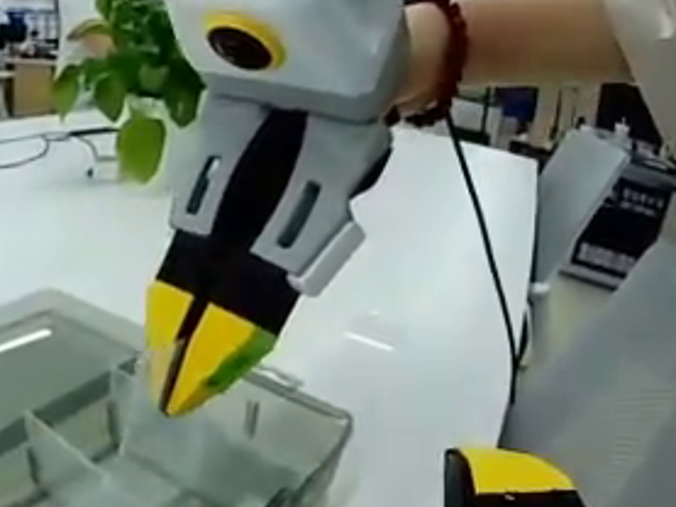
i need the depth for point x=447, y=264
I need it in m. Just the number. 0.608
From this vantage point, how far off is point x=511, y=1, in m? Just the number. 0.234
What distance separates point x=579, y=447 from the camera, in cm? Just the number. 25.3
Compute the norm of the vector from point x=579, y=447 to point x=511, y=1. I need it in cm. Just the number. 23.6
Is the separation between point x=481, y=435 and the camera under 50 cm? Yes
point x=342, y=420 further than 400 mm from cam No
